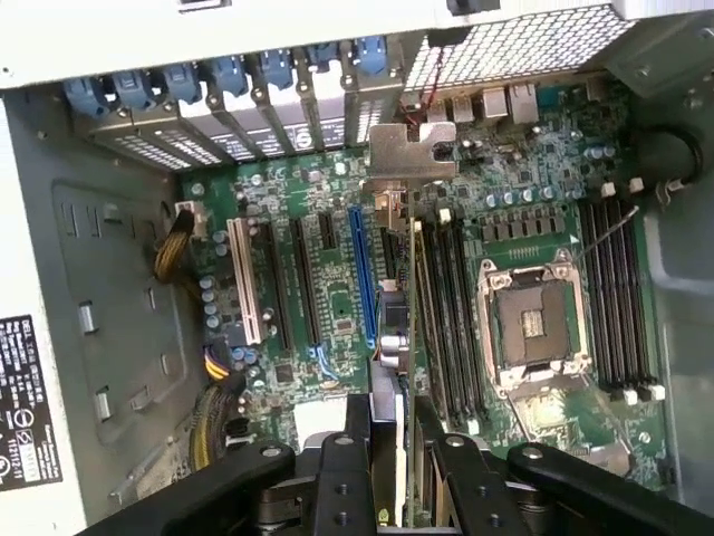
Q: check: width of the CPU socket at x=531, y=312 < 34 millimetres? True or false?
A: false
Q: What distance is the CPU socket at x=531, y=312 from the camera at in mm?
A: approximately 314 millimetres
